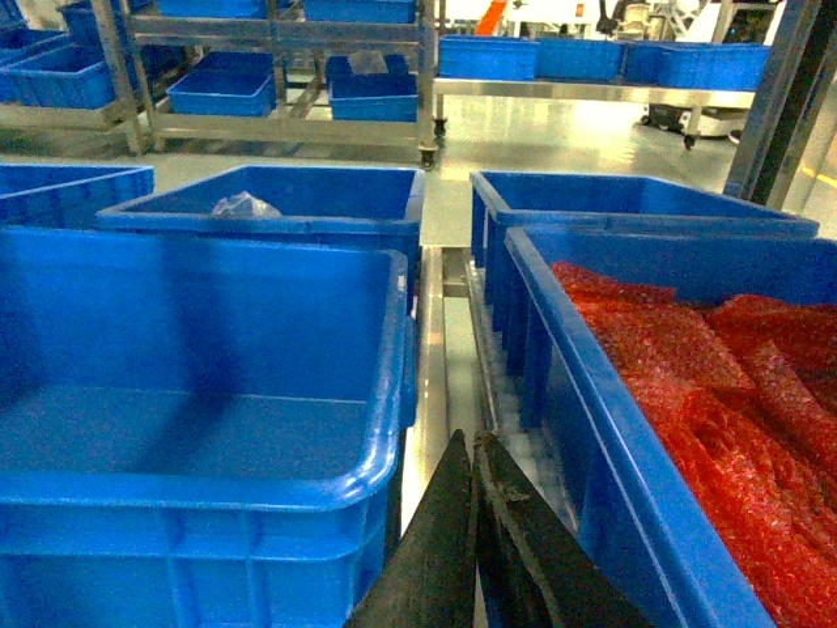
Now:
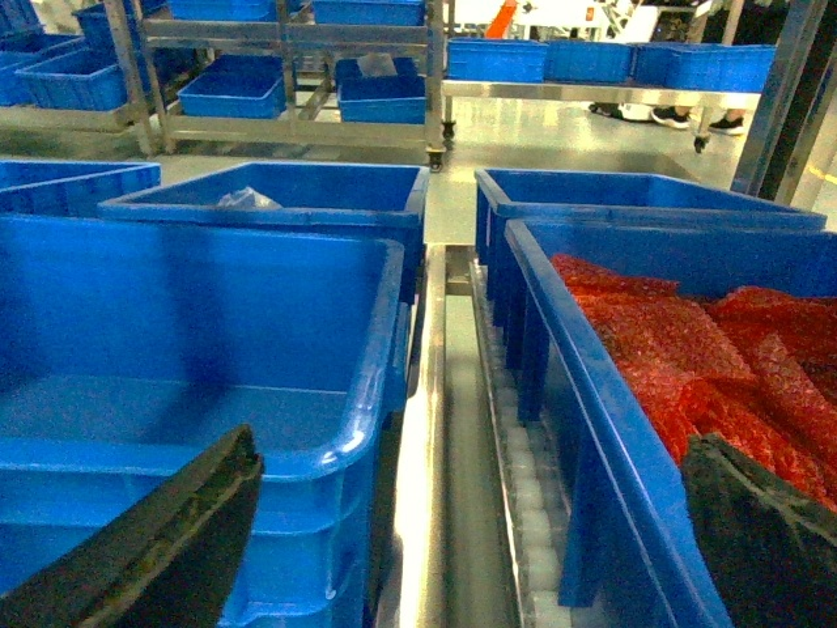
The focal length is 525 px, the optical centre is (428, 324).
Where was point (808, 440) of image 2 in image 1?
[805, 447]
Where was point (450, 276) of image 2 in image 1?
[446, 278]
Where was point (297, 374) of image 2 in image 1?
[300, 384]
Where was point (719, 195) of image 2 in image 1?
[712, 200]
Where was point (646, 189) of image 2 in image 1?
[640, 193]
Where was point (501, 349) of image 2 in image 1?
[501, 355]
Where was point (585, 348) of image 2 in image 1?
[593, 365]
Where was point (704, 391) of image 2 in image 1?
[704, 401]
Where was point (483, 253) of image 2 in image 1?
[479, 255]
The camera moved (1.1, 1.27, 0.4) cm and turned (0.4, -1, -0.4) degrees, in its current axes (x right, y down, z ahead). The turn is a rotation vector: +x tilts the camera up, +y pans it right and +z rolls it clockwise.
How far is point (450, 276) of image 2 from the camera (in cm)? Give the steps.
Same point in image 1: (446, 278)
Lens distortion: small
With the camera's turn undone = (446, 278) rotated by (-0.4, 1, 0.4) degrees = (455, 282)
Parallax in y = 282 - 276 = 6 px, too small to triangulate
Depth by eye ~ 108.0 cm
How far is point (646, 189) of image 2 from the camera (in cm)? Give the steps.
Same point in image 1: (640, 193)
Lens distortion: small
With the camera's turn undone = (640, 193) rotated by (-0.4, 1, 0.4) degrees = (651, 197)
Parallax in y = 197 - 189 = 8 px, too small to triangulate
Depth by eye ~ 104.9 cm
